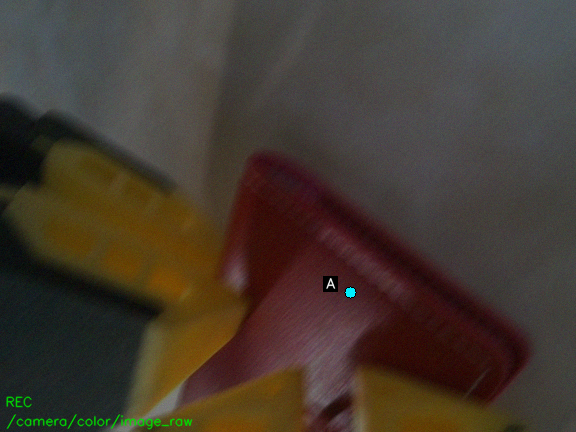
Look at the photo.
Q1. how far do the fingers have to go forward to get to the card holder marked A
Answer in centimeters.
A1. 0.6 centimetres

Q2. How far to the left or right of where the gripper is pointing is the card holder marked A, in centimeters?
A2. Right: 0.4 centimetres

